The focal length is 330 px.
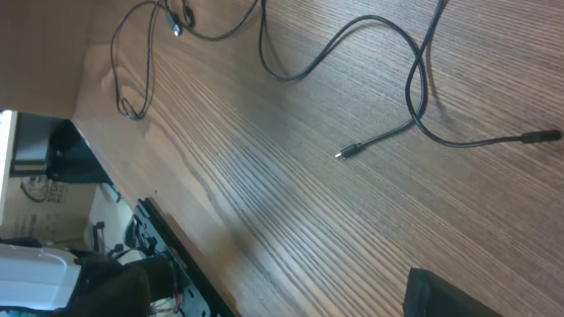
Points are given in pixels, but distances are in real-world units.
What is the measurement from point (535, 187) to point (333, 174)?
0.543 feet

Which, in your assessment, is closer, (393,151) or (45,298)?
(393,151)

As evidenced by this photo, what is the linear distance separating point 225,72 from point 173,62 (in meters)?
0.13

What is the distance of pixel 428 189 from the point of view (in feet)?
0.91

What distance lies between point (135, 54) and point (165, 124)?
0.542 ft

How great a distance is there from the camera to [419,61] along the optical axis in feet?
0.93

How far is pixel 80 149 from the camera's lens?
6.465 ft

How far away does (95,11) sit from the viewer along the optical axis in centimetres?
70.6

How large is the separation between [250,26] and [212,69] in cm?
8.5

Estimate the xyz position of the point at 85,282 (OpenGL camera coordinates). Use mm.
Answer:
(-219, -138, -360)

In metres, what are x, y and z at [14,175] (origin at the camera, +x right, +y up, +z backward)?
(-1.628, -0.105, -1.980)

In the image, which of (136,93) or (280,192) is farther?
(136,93)

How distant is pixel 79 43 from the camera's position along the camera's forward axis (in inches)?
28.57

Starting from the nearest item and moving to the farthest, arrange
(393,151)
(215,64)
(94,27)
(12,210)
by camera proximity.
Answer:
(393,151) → (215,64) → (94,27) → (12,210)

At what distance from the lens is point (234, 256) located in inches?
16.99

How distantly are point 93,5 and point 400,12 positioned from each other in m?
0.69

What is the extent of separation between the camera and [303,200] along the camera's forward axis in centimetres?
36.1

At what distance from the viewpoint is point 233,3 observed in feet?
1.41

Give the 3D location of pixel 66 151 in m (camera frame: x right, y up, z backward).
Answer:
(-1.308, 0.042, -1.979)

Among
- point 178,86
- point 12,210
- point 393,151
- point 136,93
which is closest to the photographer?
point 393,151

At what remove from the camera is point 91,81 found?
72.1 centimetres

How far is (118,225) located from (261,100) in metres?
2.27

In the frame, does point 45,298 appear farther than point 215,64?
No
